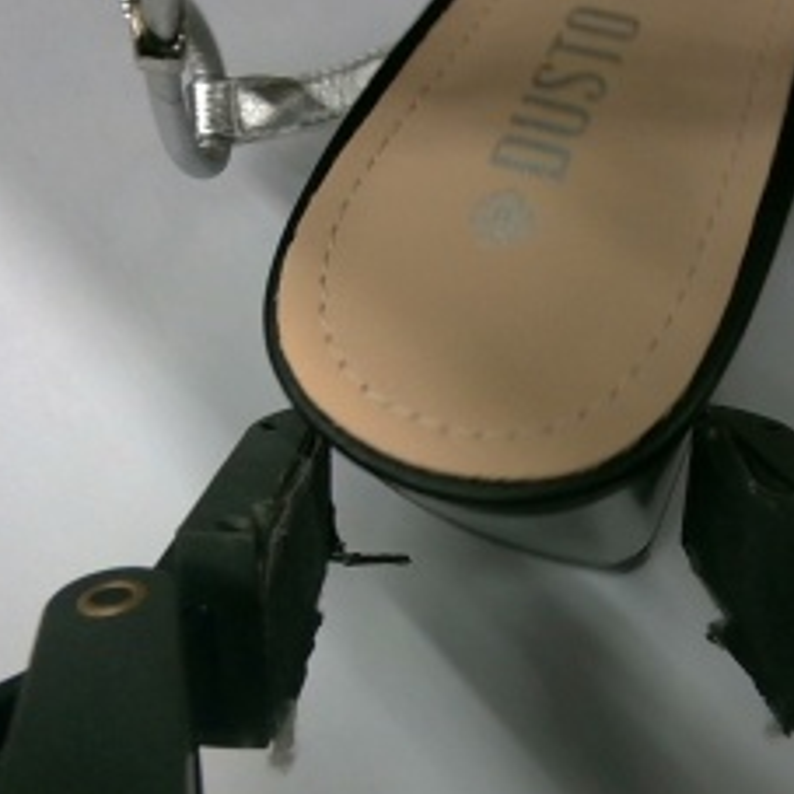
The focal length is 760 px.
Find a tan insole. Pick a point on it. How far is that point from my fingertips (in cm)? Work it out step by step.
Where the fingertips would meet: pixel (503, 456), depth ≈ 11.2 cm
Tan insole: pixel (508, 274), depth ≈ 9.7 cm
Forward = object depth - fingertip depth = 9.7 - 11.2 = -1.5 cm
Right of the fingertips ≈ 0.0 cm
Down from the fingertips ≈ -2.4 cm
Total distance = sqrt(forward^2 + right^2 + down^2) = sqrt((-1.5)^2 + 0.0^2 + (-2.4)^2) = 2.8 cm
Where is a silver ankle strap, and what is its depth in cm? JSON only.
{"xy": [218, 110], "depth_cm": 14.1}
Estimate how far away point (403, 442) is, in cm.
8.9
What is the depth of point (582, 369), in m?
0.091
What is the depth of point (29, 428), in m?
0.144
